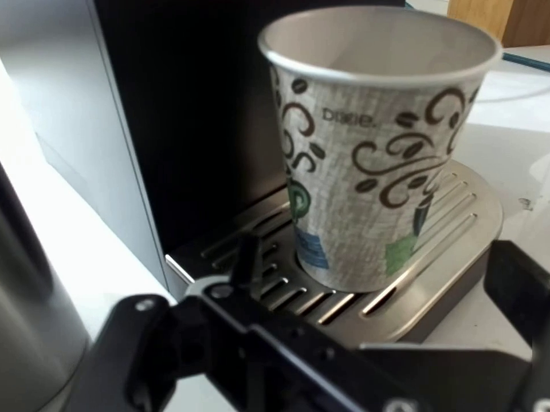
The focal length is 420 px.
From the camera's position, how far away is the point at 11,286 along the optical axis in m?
0.176

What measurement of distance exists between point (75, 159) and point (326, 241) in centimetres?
19.4

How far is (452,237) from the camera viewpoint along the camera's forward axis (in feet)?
0.771

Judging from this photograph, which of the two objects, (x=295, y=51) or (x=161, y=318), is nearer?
(x=161, y=318)

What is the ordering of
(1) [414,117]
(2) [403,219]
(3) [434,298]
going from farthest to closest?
(3) [434,298], (2) [403,219], (1) [414,117]

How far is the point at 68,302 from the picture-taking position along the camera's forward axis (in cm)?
21.8

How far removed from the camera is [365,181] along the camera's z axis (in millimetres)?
154

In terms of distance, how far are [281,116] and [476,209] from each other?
0.509 ft

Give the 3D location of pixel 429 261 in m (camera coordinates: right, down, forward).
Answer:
(0.083, 0.030, 0.220)

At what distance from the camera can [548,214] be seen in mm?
308

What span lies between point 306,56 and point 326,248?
0.085 meters

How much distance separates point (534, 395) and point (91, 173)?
25.9 cm

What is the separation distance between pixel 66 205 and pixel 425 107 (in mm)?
291

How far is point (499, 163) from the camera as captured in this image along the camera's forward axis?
0.364 m

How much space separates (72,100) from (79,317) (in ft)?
0.381

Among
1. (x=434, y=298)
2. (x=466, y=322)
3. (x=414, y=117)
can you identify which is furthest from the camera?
(x=466, y=322)

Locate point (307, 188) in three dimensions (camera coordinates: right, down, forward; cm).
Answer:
(1.4, -0.7, 17.1)

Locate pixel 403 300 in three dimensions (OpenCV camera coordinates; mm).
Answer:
(63, 46, 202)

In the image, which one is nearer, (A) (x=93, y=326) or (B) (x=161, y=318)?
(B) (x=161, y=318)

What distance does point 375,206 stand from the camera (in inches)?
6.40

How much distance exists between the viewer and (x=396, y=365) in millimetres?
89

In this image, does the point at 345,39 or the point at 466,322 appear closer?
the point at 345,39

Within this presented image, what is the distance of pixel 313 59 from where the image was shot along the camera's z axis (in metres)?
0.184
